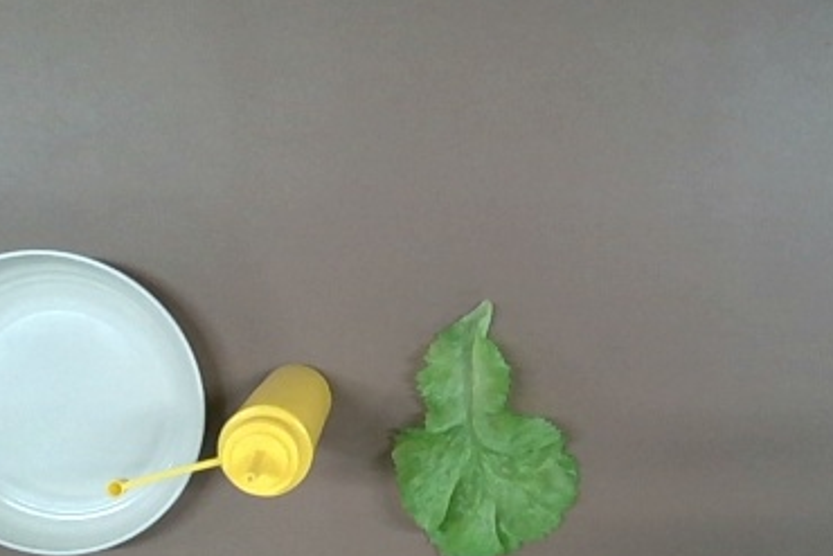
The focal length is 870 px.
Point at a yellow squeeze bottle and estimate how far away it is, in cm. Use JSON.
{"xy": [271, 435], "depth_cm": 43.0}
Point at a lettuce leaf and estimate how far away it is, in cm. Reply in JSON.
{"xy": [487, 471], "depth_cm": 56.8}
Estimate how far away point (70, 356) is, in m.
0.567
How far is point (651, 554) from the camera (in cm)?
59.8
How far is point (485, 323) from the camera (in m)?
0.565
